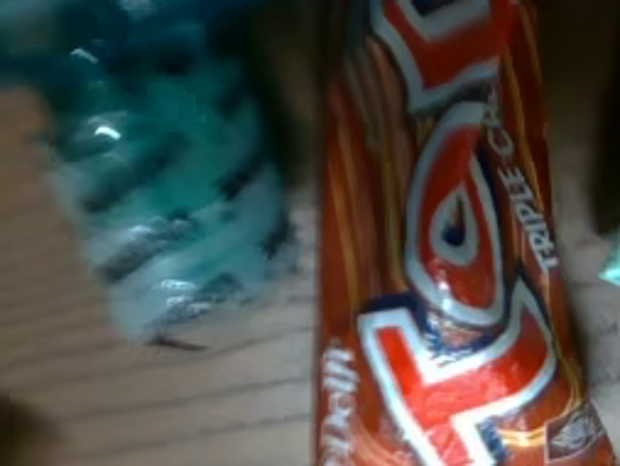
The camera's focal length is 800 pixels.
Query: Find the distance between pixel [542, 435] and pixel [412, 57].
A) 5.8 cm
B) 11.1 cm
Result: A)
Query: From the camera's point of view, is pixel [131, 190] more than 8 cm away?
A) No
B) Yes
Result: B)
Query: Find the distance between pixel [535, 229] and the camera.
A) 11.8 cm
B) 7.8 cm
C) 5.2 cm
D) 17.9 cm
Result: A)
Query: Checking: how far is pixel [584, 77] from my camera right now?
A) 20.9 cm
B) 12.5 cm
C) 7.5 cm
Result: B)
Query: Work out whether pixel [542, 435] or pixel [310, 435] is the more distant one.
A) pixel [310, 435]
B) pixel [542, 435]
Result: A)
Query: Based on this photo, what's the distance between pixel [535, 229] and pixel [584, 77]? [centimeters]
Result: 2.6 cm
Query: Report the depth value at pixel [67, 82].
A) 10.7 cm
B) 3.2 cm
C) 5.8 cm
D) 19.5 cm
Result: A)
